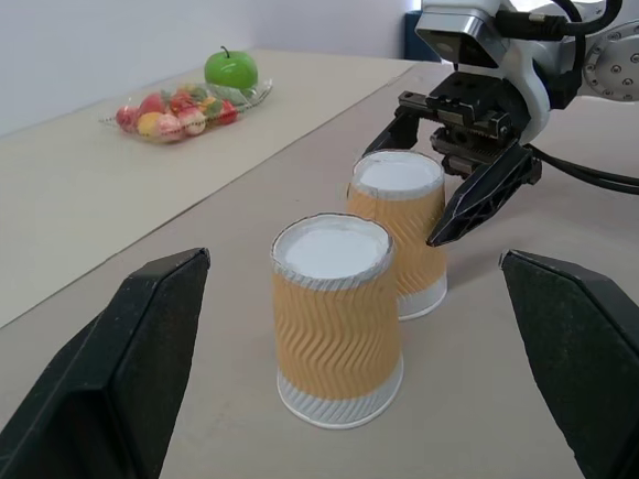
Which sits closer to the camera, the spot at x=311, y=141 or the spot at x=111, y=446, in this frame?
The spot at x=111, y=446
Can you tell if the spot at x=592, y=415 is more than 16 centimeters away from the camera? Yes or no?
No
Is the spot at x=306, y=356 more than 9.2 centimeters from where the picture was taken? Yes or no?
Yes
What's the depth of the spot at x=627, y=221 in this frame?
31.9 centimeters
